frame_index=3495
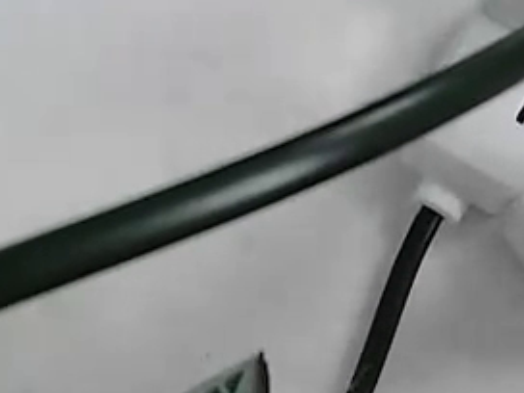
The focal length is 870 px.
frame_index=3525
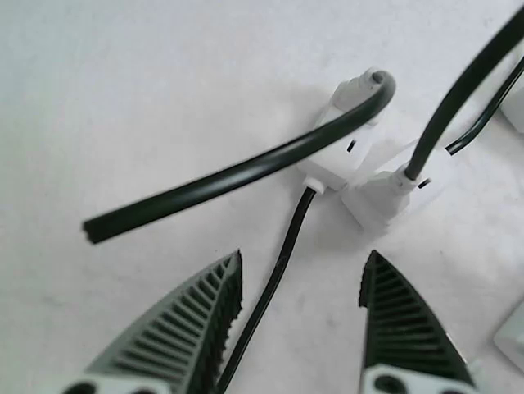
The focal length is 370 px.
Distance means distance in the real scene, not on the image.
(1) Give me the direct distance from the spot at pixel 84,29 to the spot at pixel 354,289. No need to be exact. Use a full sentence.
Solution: The segment joining the spot at pixel 84,29 and the spot at pixel 354,289 has a length of 9 in.
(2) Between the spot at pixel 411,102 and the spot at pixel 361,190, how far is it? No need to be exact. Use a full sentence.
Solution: The straight-line distance between the spot at pixel 361,190 and the spot at pixel 411,102 is 3 in.
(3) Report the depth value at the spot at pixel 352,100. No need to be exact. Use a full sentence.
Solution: The camera sees the spot at pixel 352,100 at a depth of 7 in.
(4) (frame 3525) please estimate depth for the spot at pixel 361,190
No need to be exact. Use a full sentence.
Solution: The picture puts the spot at pixel 361,190 at a depth of 7 in.
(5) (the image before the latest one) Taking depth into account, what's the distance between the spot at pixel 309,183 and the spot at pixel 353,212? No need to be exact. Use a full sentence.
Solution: The distance from the spot at pixel 309,183 to the spot at pixel 353,212 is 5 in.
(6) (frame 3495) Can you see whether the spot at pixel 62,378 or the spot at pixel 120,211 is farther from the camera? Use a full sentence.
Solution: Of the spot at pixel 62,378 and the spot at pixel 120,211, the more distant from the viewpoint is the spot at pixel 62,378.
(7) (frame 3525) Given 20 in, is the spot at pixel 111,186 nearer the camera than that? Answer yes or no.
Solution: yes
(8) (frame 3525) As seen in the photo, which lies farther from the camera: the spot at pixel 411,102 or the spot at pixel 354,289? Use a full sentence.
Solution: Checking the spot at pixel 411,102 against the spot at pixel 354,289, the farther from the camera turns out to be the spot at pixel 411,102.
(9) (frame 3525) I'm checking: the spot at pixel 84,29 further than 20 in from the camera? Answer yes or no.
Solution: no
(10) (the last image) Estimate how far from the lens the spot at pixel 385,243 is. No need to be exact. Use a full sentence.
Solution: The estimated depth of the spot at pixel 385,243 from the camera is 8 in.
